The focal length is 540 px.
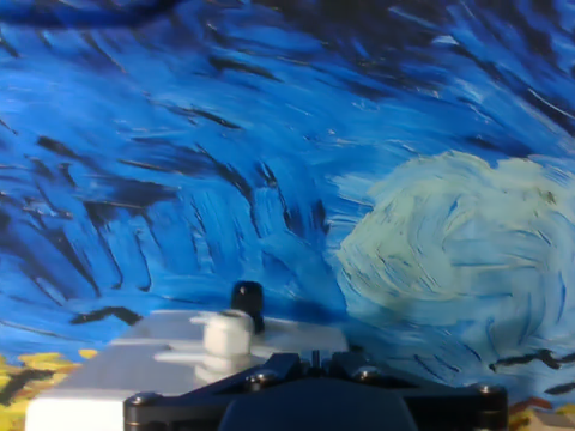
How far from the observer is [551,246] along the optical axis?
0.446 meters

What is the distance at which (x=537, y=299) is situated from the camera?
44.7 centimetres

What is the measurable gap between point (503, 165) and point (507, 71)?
7.9cm

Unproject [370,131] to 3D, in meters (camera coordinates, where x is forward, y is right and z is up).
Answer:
(0.450, 0.070, 0.071)

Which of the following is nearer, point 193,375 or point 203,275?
point 193,375

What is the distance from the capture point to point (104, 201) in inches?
18.19

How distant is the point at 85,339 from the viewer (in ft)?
1.533

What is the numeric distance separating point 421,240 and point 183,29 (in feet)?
0.864

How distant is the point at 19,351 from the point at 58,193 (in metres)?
0.136

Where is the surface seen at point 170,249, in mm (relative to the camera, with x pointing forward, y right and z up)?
(461, -97, -28)

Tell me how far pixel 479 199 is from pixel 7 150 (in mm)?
393

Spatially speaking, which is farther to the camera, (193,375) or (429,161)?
(429,161)

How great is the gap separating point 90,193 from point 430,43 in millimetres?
309

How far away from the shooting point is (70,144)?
46.1 centimetres

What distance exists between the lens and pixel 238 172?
0.456 metres

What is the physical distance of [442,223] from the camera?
44.9cm

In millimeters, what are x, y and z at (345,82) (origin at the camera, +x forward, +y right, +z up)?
(449, 49, 112)

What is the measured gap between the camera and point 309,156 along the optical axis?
1.485ft

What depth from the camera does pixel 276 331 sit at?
41.7 cm

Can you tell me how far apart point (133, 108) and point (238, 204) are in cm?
11.7
